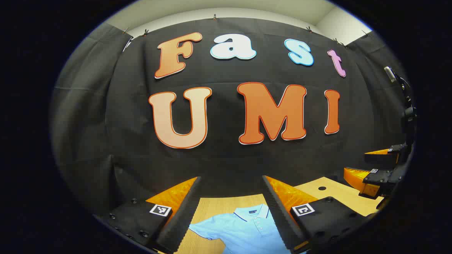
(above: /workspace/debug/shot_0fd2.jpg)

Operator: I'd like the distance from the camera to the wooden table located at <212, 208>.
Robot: 52.8 centimeters
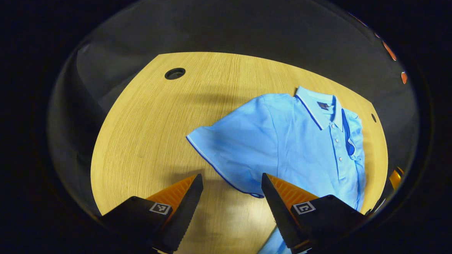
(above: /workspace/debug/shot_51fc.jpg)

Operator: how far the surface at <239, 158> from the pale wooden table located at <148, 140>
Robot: 15.6 centimeters
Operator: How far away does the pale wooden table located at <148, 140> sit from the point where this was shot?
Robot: 17.9 centimeters
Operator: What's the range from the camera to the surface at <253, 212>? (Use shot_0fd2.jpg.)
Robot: 45.7 centimeters
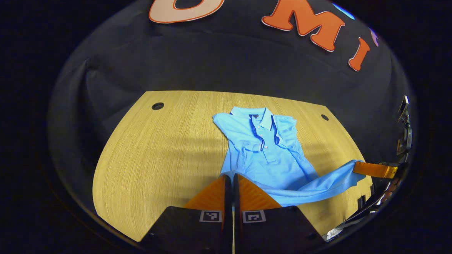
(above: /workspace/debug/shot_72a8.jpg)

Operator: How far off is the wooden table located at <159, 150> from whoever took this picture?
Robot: 30.8 centimeters
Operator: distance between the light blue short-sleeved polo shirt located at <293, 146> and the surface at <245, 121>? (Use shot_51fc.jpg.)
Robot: 9.9 centimeters
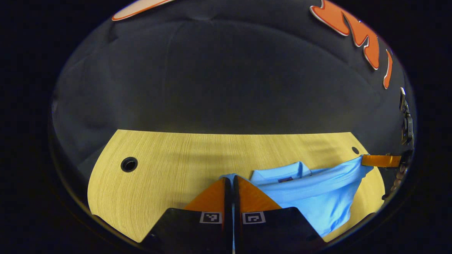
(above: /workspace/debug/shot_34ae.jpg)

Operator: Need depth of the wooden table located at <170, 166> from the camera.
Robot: 25.9 centimeters
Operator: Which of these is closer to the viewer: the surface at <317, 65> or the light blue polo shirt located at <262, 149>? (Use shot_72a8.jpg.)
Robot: The light blue polo shirt located at <262, 149>
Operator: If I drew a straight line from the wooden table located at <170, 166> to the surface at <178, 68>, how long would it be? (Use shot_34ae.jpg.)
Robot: 24.6 centimeters
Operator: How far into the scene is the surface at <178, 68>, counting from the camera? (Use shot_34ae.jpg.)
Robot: 20.7 centimeters
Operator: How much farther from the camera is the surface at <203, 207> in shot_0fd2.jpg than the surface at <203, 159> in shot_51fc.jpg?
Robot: 36.3 centimeters
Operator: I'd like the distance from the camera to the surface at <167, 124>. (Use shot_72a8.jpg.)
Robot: 39.1 centimeters
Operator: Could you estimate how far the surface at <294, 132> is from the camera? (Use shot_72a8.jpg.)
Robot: 40.1 centimeters
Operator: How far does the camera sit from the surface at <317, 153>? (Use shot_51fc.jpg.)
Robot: 18.1 centimeters
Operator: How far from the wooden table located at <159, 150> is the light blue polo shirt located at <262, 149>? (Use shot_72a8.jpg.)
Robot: 30.1 centimeters
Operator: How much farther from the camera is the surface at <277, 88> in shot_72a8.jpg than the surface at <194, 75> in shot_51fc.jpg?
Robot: 29.9 centimeters
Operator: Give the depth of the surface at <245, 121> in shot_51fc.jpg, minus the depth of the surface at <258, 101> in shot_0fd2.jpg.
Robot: -36.1 centimeters
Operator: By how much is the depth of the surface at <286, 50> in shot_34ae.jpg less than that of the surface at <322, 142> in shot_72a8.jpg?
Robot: 20.4 centimeters
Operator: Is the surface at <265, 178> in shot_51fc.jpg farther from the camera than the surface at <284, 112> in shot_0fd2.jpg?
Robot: No
